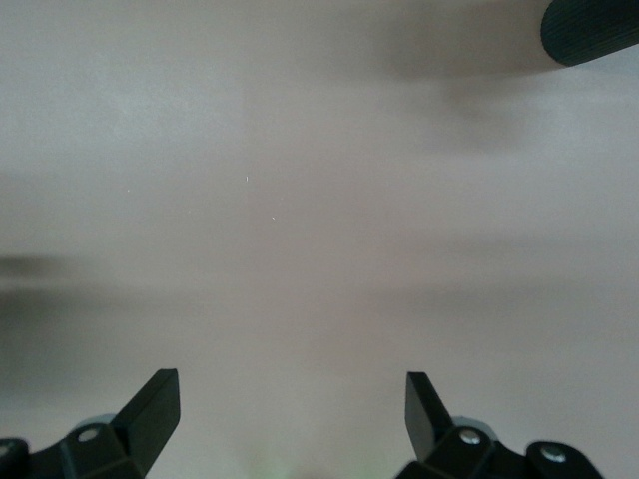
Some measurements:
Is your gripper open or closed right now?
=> My gripper is open, with its two fingers well apart.
Distance from camera: which is greater, the table at (290, 394) or point (217, 125)? Use a full sentence.
=> Of the two, the table at (290, 394) and point (217, 125), the farther is the table at (290, 394).
What's the depth of point (105, 402) in this frame? Use a full sentence.
=> The range from the camera to point (105, 402) is 0.635 metres.
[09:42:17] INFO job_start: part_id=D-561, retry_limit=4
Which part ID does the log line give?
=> D-561
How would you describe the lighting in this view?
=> Dim and soft, with blurry shadows
Where along the depth axis is point (545, 34), counting from the camera? Use a full sentence.
=> Along the camera's viewing axis, point (545, 34) is 0.505 metres out.
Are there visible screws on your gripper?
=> Yes, there are silver screws on the black gripper parts.
